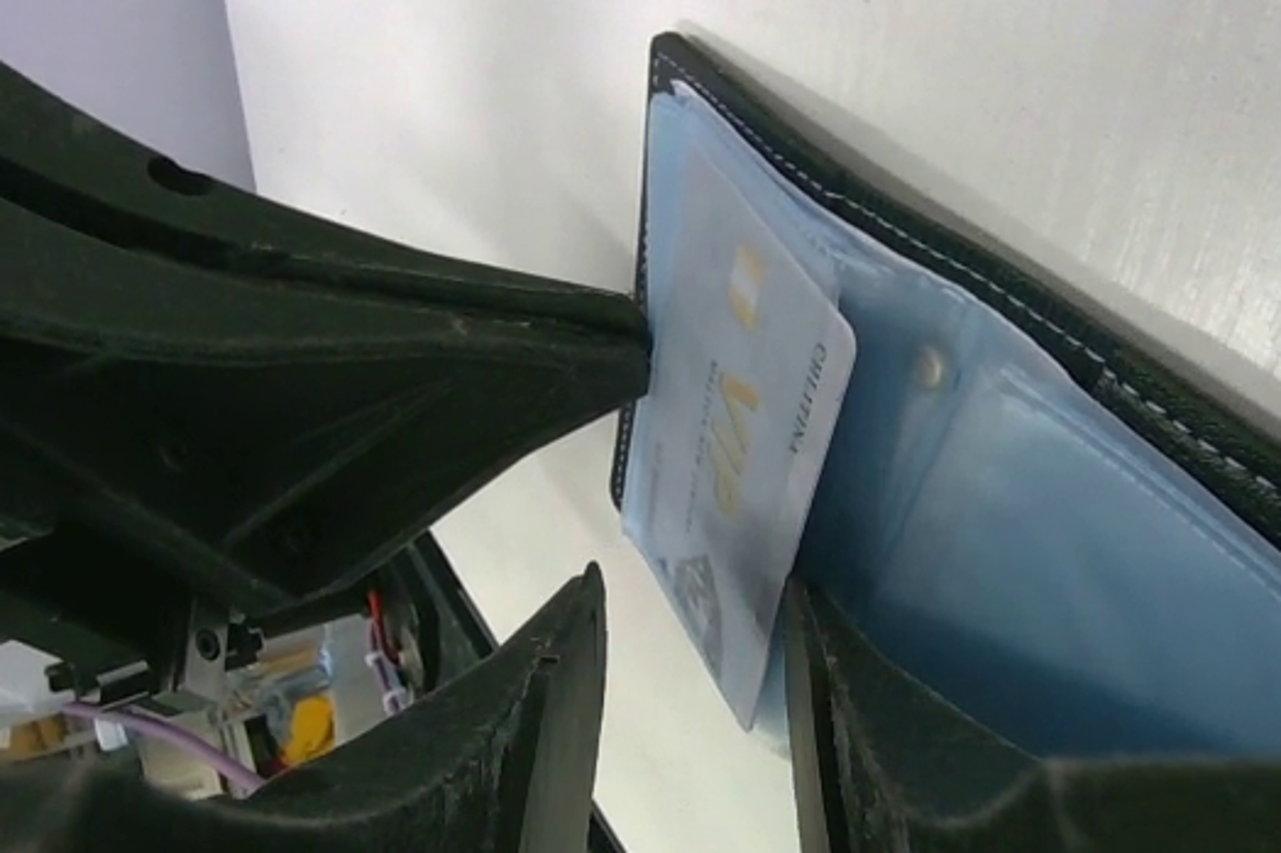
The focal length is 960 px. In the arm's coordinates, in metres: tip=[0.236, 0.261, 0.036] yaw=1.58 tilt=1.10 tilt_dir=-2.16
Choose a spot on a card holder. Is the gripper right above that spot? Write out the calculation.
Card holder: pixel (1049, 526)
Spot straight below the gripper: (750, 582)
Error right in the image: about 0.053 m
Error up in the image: about 0.028 m
Image right, in the arm's axes = (cos(yaw), sin(yaw)) = (cos(1.58), sin(1.58)) = (-0.009, 1.000)
Image up, in the arm's axes = (-sin(yaw), cos(yaw)) = (-1.000, -0.009)
Move = error right * image right + error up * image up = 0.053 * (-0.009, 1.000) + 0.028 * (-1.000, -0.009) = (-0.028, 0.053) m
Goal = tip + move = (0.236, 0.261) + (-0.028, 0.053) = (0.208, 0.314) m
Distance to move = sqrt((-0.028)^2 + 0.053^2) = 0.060 m
Lined up (within 0.02 m)? 0.060 >= 0.02, so no
